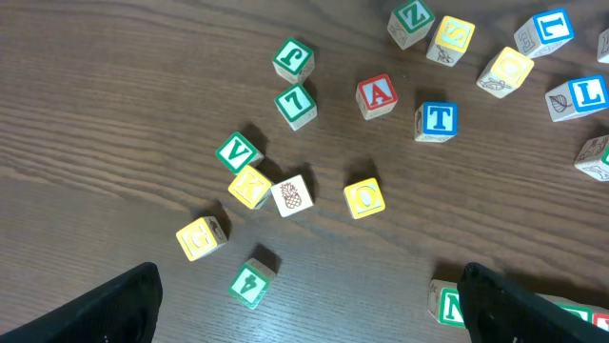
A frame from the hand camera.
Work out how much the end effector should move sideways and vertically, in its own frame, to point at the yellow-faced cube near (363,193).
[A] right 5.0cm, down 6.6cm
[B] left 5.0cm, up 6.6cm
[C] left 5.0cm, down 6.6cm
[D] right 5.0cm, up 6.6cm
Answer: [A] right 5.0cm, down 6.6cm
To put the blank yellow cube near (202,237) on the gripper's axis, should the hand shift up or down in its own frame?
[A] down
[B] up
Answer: [A] down
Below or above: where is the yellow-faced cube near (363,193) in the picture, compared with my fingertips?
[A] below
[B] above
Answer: [B] above
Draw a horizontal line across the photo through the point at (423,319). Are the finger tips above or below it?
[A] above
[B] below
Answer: [A] above
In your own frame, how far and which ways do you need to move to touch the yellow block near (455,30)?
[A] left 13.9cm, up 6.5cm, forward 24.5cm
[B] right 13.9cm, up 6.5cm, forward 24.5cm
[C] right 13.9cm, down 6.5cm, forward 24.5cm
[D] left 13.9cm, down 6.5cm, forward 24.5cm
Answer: [B] right 13.9cm, up 6.5cm, forward 24.5cm
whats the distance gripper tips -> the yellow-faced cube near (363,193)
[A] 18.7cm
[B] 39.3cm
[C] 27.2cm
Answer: [A] 18.7cm
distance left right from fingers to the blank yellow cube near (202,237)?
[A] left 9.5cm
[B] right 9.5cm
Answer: [A] left 9.5cm
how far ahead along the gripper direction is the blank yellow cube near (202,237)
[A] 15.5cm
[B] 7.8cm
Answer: [A] 15.5cm
